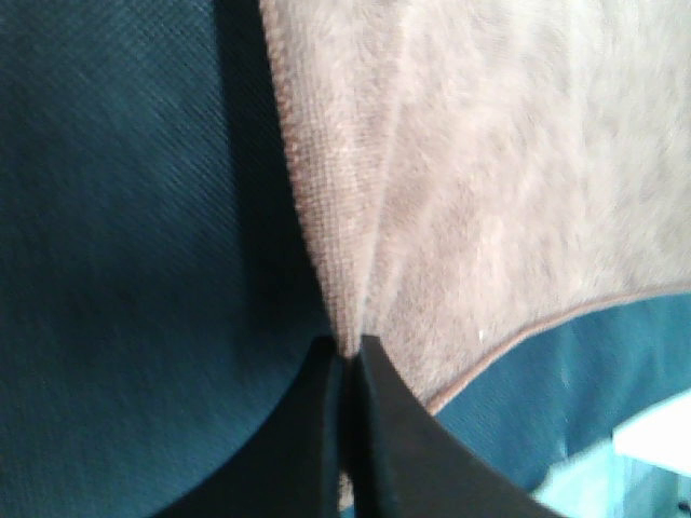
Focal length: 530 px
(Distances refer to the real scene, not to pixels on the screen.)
Query: Kindly provide the distance between pixel (163, 331) and pixel (583, 480). Tell me briefly.
Result: approx 24.9 centimeters
Query: Would you say pixel (44, 154) is behind pixel (583, 480), depth-wise, from the camera's view?
Result: No
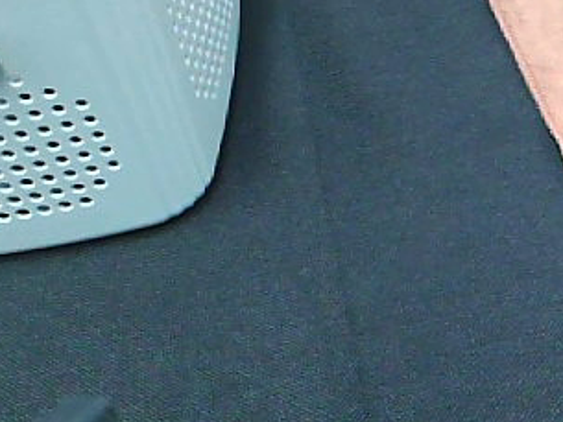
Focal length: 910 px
Query: Kindly provide the distance between pixel (150, 304) and pixel (390, 54). Tell me briefly.
Result: approx 21.1 centimeters
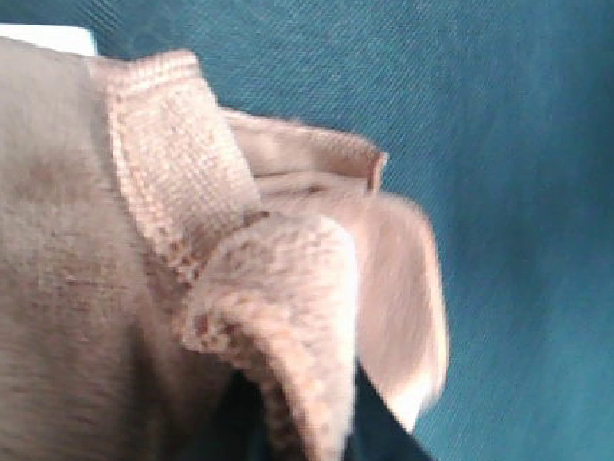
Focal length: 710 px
Query: Kindly provide the distance between pixel (598, 132) and pixel (201, 25). Tell me briefly.
Result: approx 21.6 centimeters
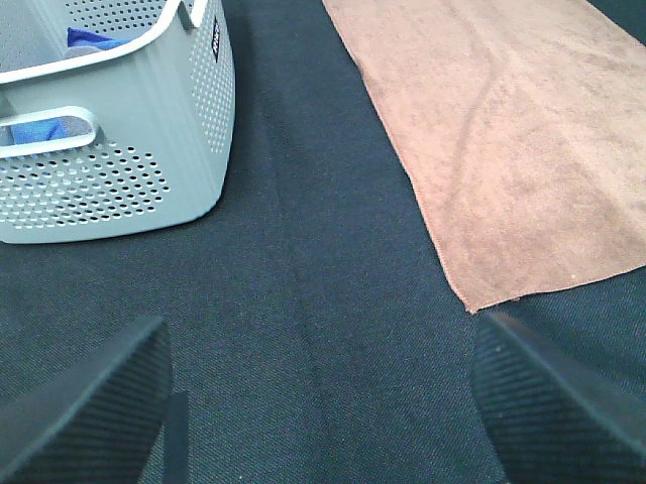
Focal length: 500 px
Query: Kindly provide the distance between pixel (298, 374) and pixel (324, 25). Tell me briefly.
Result: approx 49.7 centimeters
